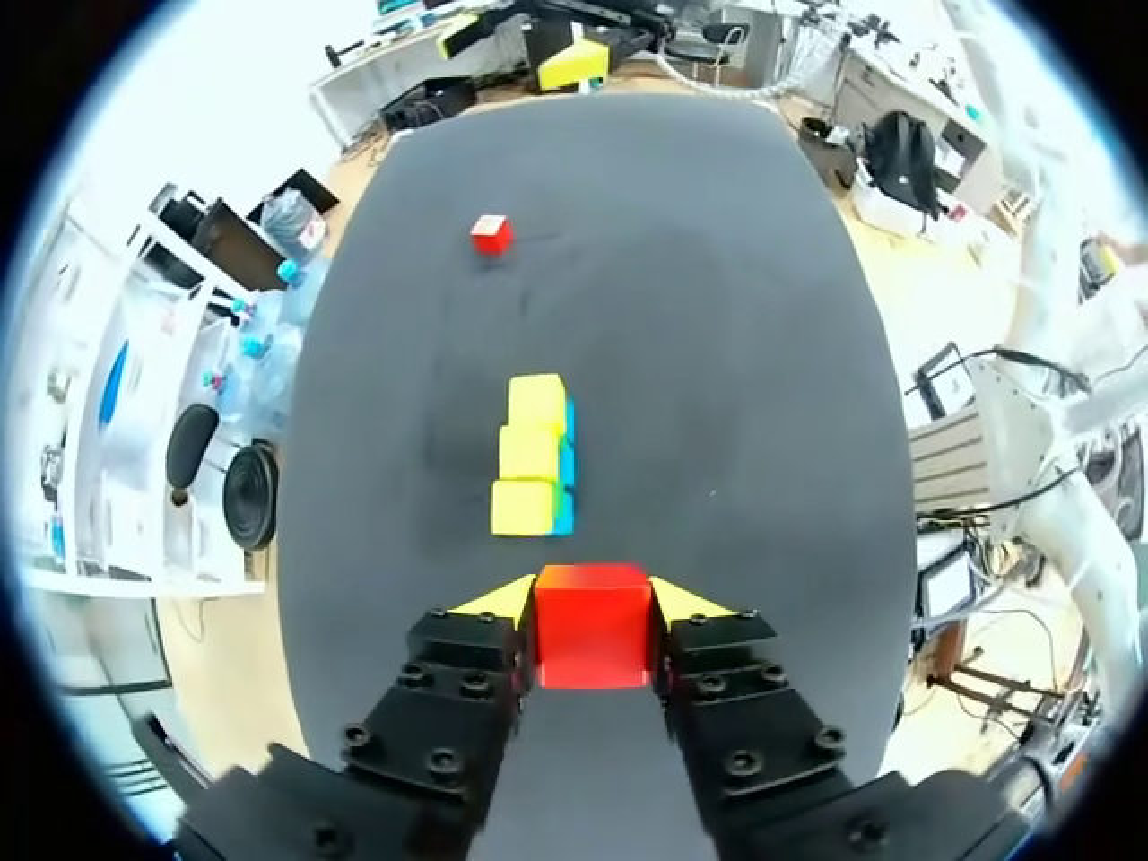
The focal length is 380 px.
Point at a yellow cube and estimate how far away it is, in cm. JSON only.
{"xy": [521, 503], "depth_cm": 21.1}
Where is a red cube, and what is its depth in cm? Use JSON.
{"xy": [592, 608], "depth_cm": 8.8}
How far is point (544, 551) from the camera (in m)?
0.290
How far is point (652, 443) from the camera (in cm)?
30.3
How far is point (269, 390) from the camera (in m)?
0.832
